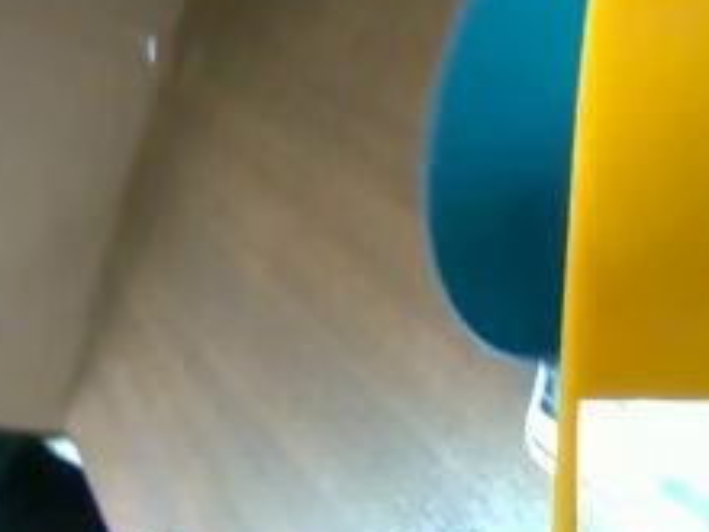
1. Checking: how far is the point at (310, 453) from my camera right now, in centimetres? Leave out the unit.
64.7
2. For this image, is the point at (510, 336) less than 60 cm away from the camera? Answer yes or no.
Yes
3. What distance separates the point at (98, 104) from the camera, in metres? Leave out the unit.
1.088
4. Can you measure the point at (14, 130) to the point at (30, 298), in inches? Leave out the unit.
6.6
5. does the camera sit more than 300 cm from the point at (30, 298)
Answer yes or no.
No
